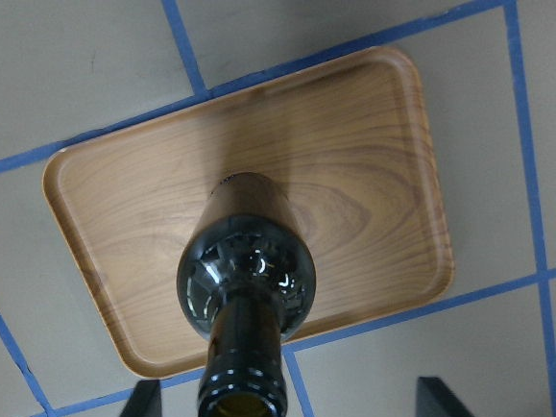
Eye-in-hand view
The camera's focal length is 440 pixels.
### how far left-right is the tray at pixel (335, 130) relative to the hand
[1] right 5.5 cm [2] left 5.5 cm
[1]

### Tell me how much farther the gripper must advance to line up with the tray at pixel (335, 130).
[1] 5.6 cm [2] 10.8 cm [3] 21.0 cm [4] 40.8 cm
[3]

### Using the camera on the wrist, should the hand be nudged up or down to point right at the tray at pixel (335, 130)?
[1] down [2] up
[2]

